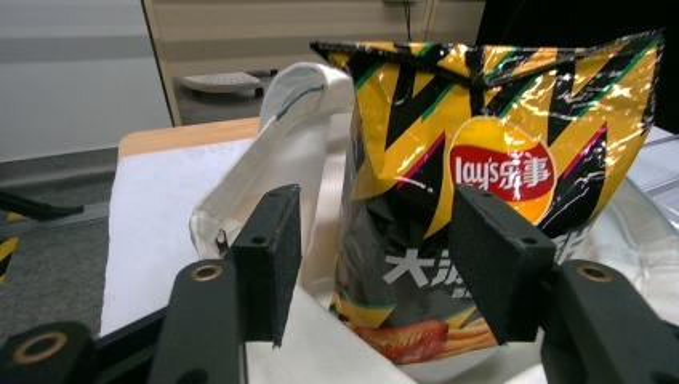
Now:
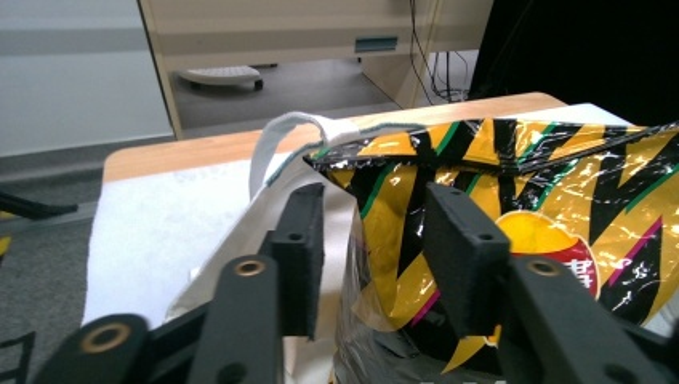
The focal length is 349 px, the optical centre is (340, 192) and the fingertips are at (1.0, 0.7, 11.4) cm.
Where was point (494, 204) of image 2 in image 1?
[464, 112]
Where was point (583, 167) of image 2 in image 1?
[541, 82]
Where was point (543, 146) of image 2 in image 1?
[506, 66]
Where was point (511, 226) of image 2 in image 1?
[481, 127]
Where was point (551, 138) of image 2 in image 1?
[513, 60]
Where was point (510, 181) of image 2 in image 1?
[479, 93]
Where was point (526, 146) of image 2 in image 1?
[492, 66]
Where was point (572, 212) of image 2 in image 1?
[532, 120]
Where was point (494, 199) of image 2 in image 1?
[465, 105]
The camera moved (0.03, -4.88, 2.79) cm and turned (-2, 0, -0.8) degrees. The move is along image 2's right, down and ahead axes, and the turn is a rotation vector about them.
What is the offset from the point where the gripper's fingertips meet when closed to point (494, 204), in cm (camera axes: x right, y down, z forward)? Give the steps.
Same point in image 1: (464, 112)
Lens distortion: small
Corrected for the turn = (464, 112) rotated by (2, 0, 0.8) degrees = (466, 101)
Disparity in y = 101 - 204 = -103 px
Pixels from centre = 101 - 192 = -91 px
Depth = (focal length · move down - pixels from centre · move ahead) / disparity = (349 · (-4.88) - (-91) · 2.79) / (-103) = (-1703.12 - (-253.89)) / (-103) = -1449.23 / (-103) = 14.1 cm
Right of the camera = (x - centre x) · depth / focal length = (494 - 340) · 14.1 / 349 = 6.2 cm
Down from the camera = (y - centre y) · depth / focal length = (204 - 192) · 14.1 / 349 = 0.5 cm
From the fingertips = (right, down, depth) - fingertips = (6.2, 0.5, 14.1) - (1.0, 0.7, 11.4) = (5.2, -0.2, 2.7) cm
If I closed now, would that point be between the fingertips? no
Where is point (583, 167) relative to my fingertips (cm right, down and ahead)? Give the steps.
Same point in image 1: (541, 82)
Lens distortion: small
Corrected for the turn = (541, 82) rotated by (2, 0, 0.8) degrees = (545, 71)
Disparity in y = 71 - 167 = -96 px
Pixels from centre = 71 - 192 = -121 px
Depth = (focal length · move down - pixels from centre · move ahead) / disparity = (349 · (-4.88) - (-121) · 2.79) / (-96) = (-1703.12 - (-337.59)) / (-96) = -1365.53 / (-96) = 14.2 cm
Right of the camera = (x - centre x) · depth / focal length = (583 - 340) · 14.2 / 349 = 9.9 cm
Down from the camera = (y - centre y) · depth / focal length = (167 - 192) · 14.2 / 349 = -1.0 cm
From the fingertips = (right, down, depth) - fingertips = (9.9, -1.0, 14.2) - (1.0, 0.7, 11.4) = (8.9, -1.7, 2.8) cm
If I closed now, would that point be between the fingertips? no
